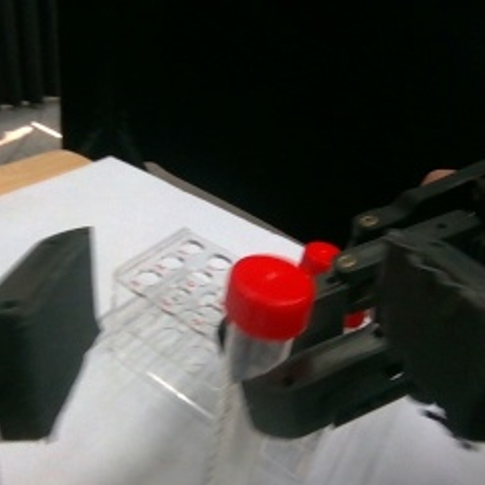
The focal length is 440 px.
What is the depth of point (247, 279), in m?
0.105
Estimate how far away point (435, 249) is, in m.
0.084
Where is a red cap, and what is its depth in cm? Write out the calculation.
Pixel: (271, 287)
Endpoints: (229, 288), (309, 308)
Apparent size = √((309 - 229)² + (308 - 288)²) = 82 px
Real size ≈ 1.9 cm
Distance from the camera = focal length · real size / apparent size = 440 · 1.9 / 82 = 10.2 cm
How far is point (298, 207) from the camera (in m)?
1.064
